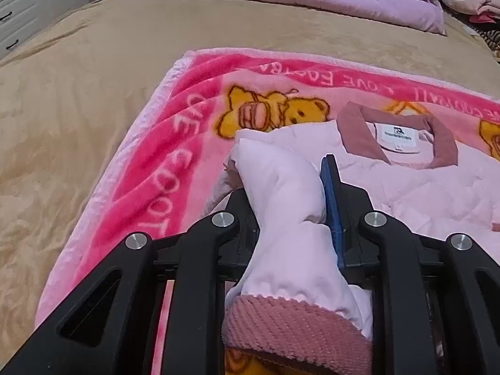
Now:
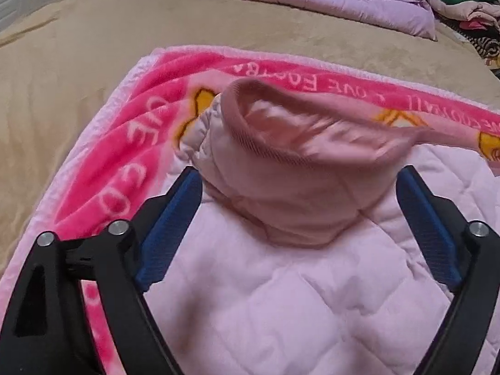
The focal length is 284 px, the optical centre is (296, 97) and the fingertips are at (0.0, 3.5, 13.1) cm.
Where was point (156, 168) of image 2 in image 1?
[200, 152]
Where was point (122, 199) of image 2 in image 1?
[173, 178]
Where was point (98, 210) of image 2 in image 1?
[153, 187]
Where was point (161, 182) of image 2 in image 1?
[205, 163]
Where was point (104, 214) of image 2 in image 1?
[159, 191]
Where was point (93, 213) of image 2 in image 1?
[148, 190]
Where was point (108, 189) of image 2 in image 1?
[161, 170]
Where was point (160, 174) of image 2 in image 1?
[204, 157]
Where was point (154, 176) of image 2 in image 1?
[199, 159]
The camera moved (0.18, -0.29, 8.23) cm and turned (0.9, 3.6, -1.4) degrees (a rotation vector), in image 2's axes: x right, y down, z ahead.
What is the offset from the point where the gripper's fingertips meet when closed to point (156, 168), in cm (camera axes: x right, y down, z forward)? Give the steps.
In image 1: (200, 152)
Lens distortion: too large to triangulate
Estimated depth ≈ 32.1 cm
Right of the camera ≈ -17.8 cm
Down from the camera ≈ 9.0 cm
Offset = (right, down, depth) - fingertips = (-17.8, 9.0, 32.1) - (0.0, 3.5, 13.1) = (-17.8, 5.5, 19.0) cm
Is that point where the fingertips would close? no
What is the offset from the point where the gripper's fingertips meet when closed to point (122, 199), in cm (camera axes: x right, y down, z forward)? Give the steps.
In image 1: (173, 178)
Lens distortion: too large to triangulate
Estimated depth ≈ 27.0 cm
Right of the camera ≈ -20.3 cm
Down from the camera ≈ 11.8 cm
Offset = (right, down, depth) - fingertips = (-20.3, 11.8, 27.0) - (0.0, 3.5, 13.1) = (-20.3, 8.3, 13.9) cm
Is that point where the fingertips would close? no
